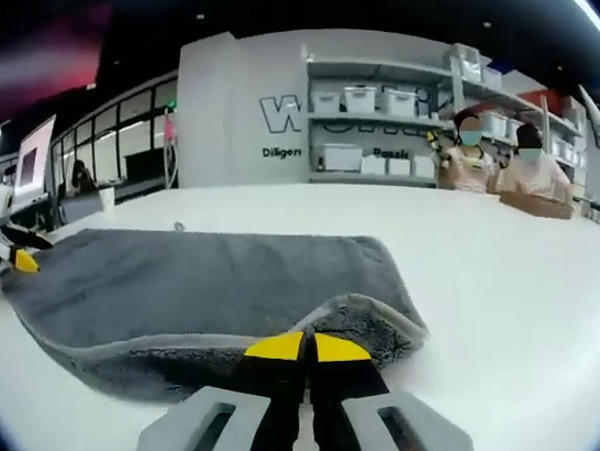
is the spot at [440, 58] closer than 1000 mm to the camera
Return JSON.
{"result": false}
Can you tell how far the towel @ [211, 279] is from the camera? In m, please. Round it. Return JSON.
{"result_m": 0.24}
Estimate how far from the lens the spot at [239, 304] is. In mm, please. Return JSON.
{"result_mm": 197}
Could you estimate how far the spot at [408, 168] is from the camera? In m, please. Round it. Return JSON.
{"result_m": 2.20}
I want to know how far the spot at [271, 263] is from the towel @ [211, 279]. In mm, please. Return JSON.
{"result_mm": 76}
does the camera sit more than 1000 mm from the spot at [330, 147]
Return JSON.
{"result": true}
